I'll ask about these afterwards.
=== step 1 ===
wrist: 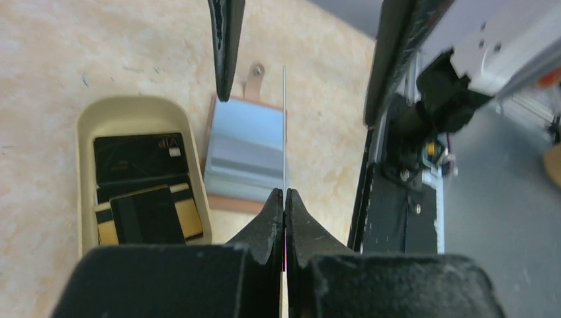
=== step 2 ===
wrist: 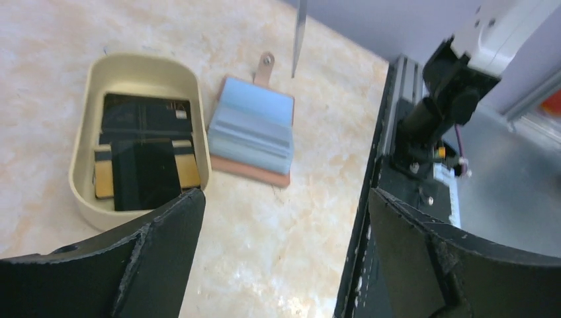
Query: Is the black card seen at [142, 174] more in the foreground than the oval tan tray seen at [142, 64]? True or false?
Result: True.
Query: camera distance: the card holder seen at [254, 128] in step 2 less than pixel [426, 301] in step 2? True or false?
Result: False.
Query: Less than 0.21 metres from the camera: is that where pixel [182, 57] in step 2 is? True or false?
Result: False.
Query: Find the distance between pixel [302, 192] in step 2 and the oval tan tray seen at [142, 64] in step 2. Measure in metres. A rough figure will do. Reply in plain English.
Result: Pixel [302, 192] in step 2 and the oval tan tray seen at [142, 64] in step 2 are 0.22 metres apart.
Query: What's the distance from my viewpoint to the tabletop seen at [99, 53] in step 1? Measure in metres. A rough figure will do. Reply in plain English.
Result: Relative to the camera, the tabletop seen at [99, 53] in step 1 sits at a depth of 0.35 metres.
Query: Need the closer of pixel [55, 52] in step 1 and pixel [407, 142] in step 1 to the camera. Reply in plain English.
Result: Out of pixel [55, 52] in step 1 and pixel [407, 142] in step 1, closest to the camera is pixel [55, 52] in step 1.
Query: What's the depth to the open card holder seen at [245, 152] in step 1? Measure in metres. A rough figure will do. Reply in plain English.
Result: The distance from the camera to the open card holder seen at [245, 152] in step 1 comes out to 0.33 metres.
